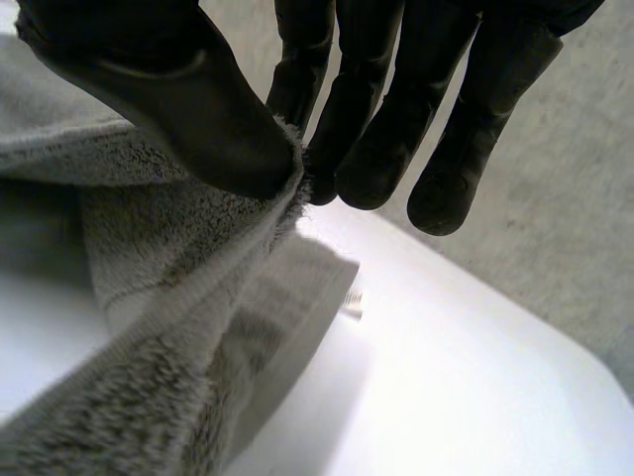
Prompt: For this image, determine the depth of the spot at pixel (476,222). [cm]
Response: 64.7 centimeters.

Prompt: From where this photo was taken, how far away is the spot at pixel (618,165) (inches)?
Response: 22.1 inches.

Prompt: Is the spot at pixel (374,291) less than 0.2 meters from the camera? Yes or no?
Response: No.

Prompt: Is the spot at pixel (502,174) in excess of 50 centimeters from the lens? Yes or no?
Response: Yes.

